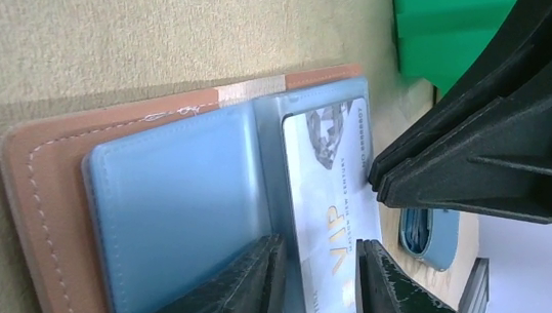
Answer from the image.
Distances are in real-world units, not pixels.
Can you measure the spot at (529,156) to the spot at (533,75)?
34 mm

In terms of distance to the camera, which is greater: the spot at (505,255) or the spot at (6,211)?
The spot at (505,255)

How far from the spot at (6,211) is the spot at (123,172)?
21 mm

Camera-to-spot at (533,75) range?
172 mm

